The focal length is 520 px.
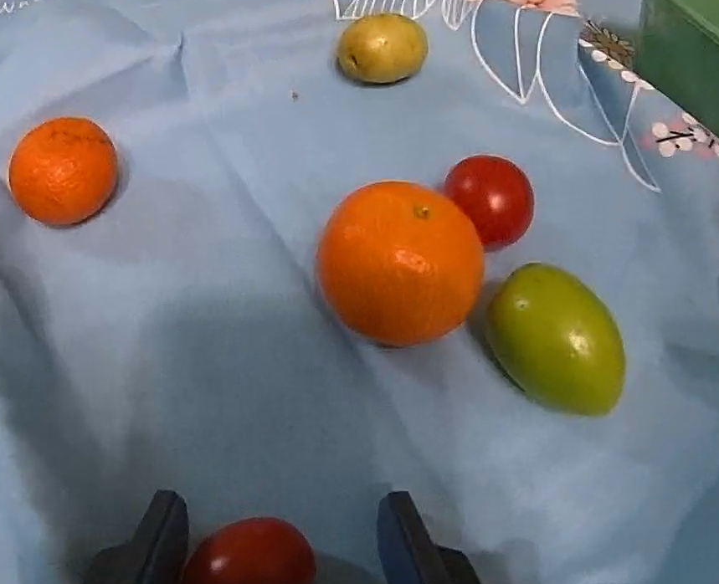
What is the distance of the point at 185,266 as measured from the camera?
0.540 ft

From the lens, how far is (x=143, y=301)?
15.5 cm

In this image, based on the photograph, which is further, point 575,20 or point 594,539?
point 575,20

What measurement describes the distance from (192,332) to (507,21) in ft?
0.732

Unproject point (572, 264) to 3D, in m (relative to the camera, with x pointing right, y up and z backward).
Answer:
(0.077, 0.012, -0.175)

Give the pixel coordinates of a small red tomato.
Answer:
(247, 571)

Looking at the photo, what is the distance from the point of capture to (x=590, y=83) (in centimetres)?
22.1

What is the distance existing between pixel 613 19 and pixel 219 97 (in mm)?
327

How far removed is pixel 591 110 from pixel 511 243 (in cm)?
11.2

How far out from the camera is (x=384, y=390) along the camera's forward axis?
0.466 ft

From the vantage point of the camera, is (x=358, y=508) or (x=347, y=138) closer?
(x=358, y=508)

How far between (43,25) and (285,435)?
25.6 cm

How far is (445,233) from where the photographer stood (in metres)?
0.131

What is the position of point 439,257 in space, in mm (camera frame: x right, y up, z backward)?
(20, 9, -128)

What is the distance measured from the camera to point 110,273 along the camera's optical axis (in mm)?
161

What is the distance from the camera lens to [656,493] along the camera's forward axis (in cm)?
12.6

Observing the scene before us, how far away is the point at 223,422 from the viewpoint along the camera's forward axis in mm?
133

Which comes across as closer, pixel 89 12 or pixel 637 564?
pixel 637 564
